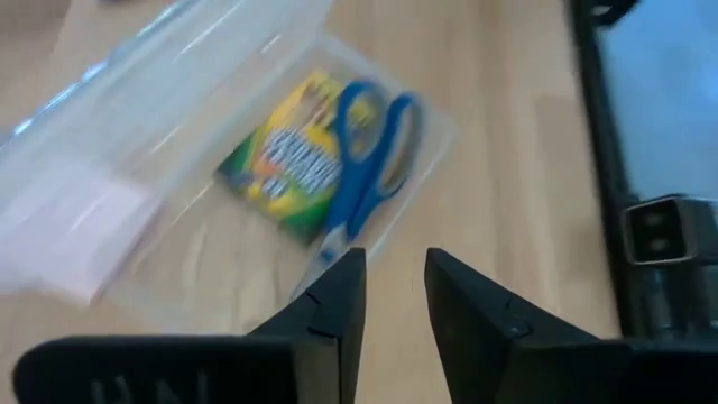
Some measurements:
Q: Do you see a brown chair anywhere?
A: nope
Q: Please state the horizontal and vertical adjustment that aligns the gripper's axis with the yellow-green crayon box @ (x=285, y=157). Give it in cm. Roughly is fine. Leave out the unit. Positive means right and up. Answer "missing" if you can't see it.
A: [-6, 0]
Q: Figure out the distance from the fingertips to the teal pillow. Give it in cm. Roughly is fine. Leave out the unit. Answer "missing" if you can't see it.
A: missing
